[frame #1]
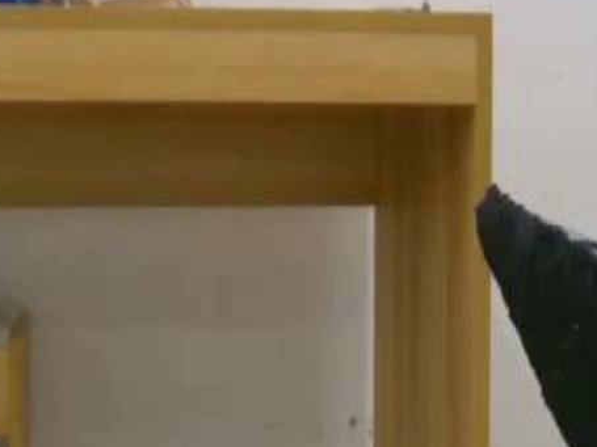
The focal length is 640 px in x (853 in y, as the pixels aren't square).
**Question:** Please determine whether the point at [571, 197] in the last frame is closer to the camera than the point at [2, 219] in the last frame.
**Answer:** nope

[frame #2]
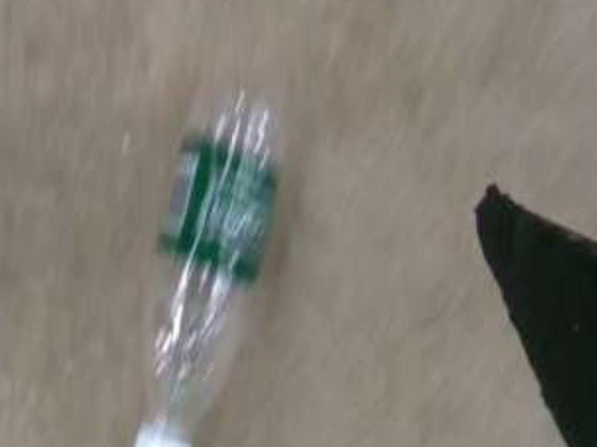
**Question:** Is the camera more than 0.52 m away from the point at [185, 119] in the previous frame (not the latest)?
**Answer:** yep

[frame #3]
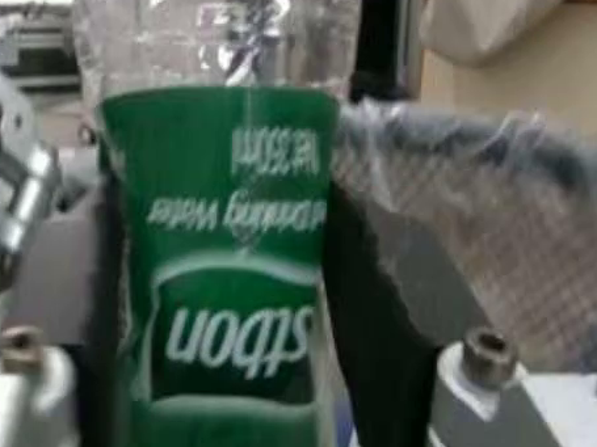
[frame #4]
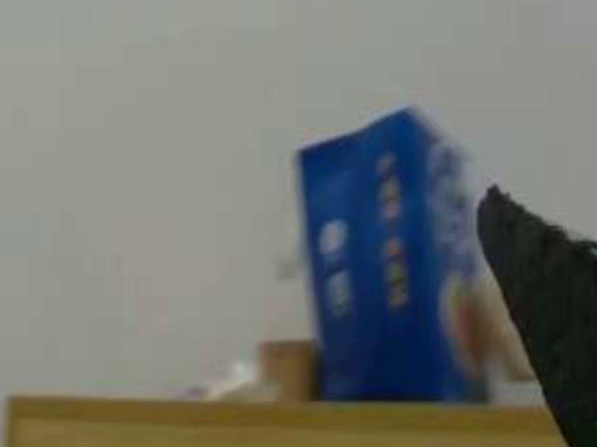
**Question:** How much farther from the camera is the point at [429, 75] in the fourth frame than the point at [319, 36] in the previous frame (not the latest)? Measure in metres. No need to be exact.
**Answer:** 1.3

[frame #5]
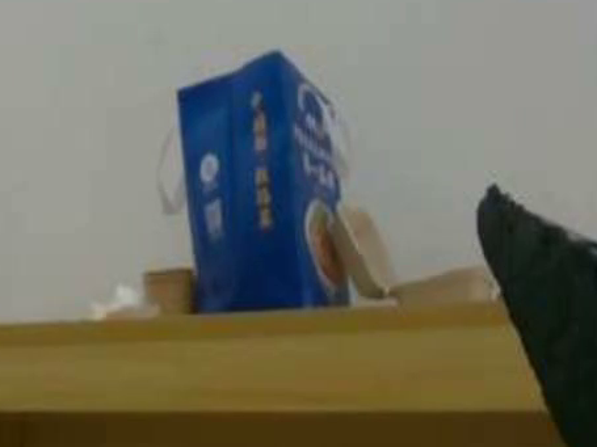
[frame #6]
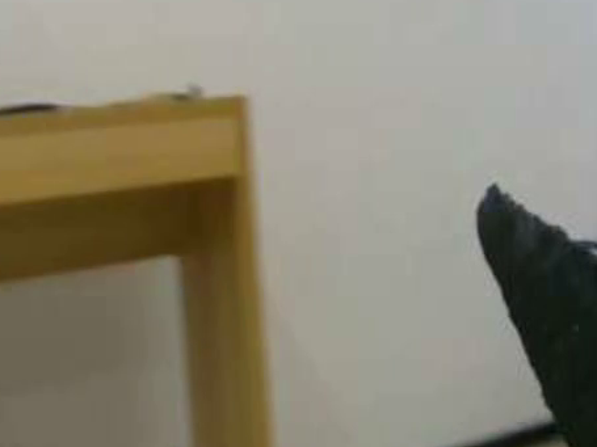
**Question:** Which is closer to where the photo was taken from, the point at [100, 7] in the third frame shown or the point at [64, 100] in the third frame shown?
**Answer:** point at [100, 7] in the third frame shown

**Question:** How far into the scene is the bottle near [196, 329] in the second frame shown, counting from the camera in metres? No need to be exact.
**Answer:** 0.4

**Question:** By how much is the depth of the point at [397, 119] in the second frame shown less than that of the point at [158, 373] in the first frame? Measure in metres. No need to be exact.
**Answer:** 0.9

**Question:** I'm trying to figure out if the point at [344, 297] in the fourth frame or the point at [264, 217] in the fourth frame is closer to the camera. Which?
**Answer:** point at [344, 297] in the fourth frame

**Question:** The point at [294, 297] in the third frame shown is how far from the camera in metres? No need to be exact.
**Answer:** 0.1

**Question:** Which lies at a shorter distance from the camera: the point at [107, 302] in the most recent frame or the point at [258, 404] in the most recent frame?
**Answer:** point at [258, 404] in the most recent frame

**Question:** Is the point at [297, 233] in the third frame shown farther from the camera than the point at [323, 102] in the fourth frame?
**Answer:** nope

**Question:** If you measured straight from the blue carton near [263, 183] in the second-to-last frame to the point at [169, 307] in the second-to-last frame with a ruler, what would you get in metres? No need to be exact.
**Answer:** 0.2

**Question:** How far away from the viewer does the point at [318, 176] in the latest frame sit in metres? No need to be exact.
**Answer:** 1.7

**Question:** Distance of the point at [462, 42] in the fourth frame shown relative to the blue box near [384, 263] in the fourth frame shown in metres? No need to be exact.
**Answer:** 0.6

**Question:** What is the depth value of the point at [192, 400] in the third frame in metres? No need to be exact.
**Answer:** 0.1

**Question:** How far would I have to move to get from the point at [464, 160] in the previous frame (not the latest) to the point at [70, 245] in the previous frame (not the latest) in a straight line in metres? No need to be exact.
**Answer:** 0.9

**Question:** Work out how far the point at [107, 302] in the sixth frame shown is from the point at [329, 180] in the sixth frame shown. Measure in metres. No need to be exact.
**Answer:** 0.6

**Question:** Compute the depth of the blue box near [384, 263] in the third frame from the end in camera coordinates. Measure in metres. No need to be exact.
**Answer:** 0.9

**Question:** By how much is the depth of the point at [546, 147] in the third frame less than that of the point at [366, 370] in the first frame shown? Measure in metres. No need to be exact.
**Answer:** 1.3

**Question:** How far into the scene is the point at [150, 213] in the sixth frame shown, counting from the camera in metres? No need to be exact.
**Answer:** 1.4

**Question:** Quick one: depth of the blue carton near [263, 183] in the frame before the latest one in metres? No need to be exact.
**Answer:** 1.0

